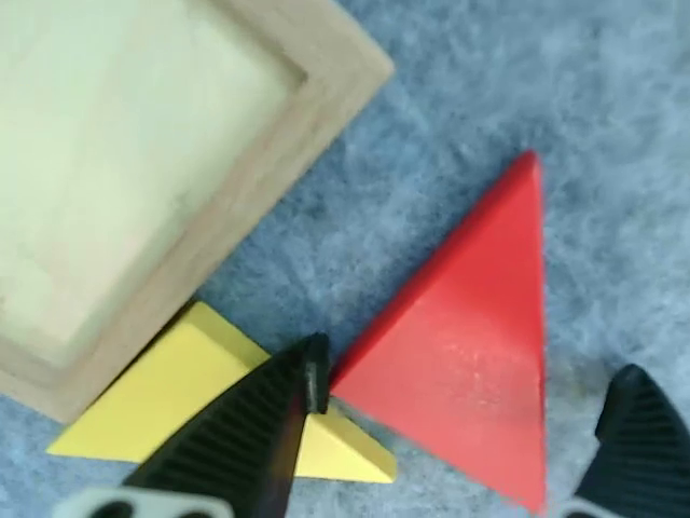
How far does the camera sit from the red triangle near x=486, y=291?
97 mm

Let me check the distance from the spot at pixel x=506, y=157 to the spot at pixel x=360, y=400.
61 mm

Calculate the distance from the spot at pixel x=631, y=172 to the red triangle near x=486, y=291.
34 mm

The spot at pixel x=197, y=426 — depth?
89 mm

Along the viewing direction, how far away is the spot at pixel x=506, y=157?
91 mm

Is the distance from the camera to the spot at pixel x=360, y=400 greater than the distance to the spot at pixel x=623, y=489?
yep

